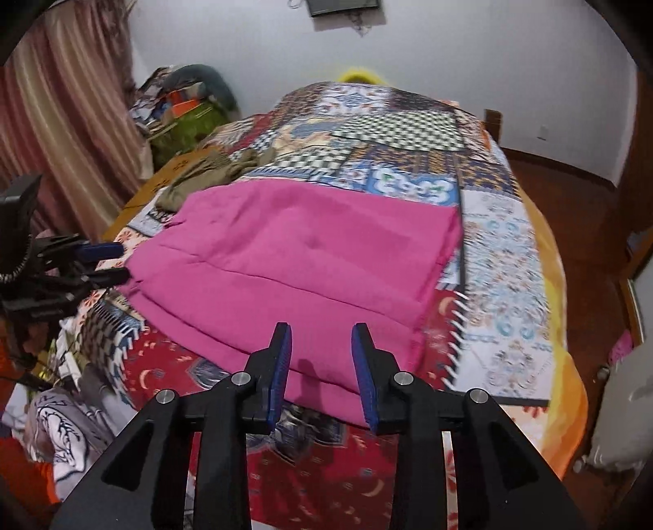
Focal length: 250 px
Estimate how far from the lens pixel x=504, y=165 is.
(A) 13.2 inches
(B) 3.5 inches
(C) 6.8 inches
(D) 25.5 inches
(A)
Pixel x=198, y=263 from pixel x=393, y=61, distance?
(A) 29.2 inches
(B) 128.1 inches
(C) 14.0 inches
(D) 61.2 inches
(D)
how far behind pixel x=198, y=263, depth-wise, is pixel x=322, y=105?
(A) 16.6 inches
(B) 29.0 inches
(A)
